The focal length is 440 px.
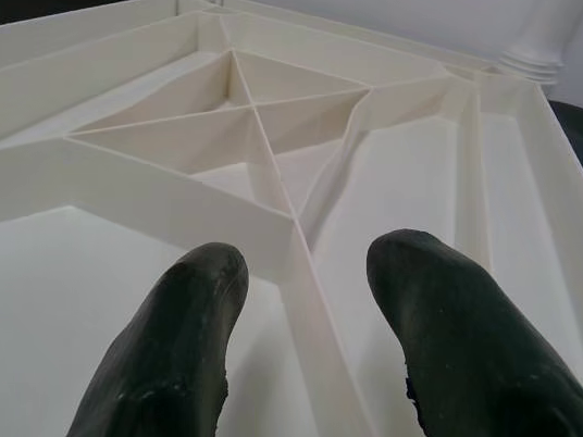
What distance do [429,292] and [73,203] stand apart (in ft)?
0.486

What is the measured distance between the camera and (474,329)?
65 millimetres

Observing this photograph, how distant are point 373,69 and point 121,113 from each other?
0.206 meters

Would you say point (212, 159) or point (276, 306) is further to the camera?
point (212, 159)

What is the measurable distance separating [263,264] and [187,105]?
0.429 feet

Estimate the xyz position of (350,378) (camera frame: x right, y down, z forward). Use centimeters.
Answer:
(1.4, 3.9, 10.9)

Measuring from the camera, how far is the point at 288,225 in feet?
0.484

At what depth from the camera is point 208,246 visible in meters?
0.090

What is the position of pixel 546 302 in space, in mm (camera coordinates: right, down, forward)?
(96, 32, 172)

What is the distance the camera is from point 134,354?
6.0 cm

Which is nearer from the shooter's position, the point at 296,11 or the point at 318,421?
the point at 318,421

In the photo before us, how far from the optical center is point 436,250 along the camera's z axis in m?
0.084

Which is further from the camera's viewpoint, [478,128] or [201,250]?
[478,128]

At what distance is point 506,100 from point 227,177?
0.762ft

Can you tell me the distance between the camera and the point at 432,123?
1.013 ft

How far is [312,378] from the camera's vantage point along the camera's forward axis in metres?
0.124

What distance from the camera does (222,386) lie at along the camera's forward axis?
7.7 centimetres

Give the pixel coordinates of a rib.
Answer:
[305,282]
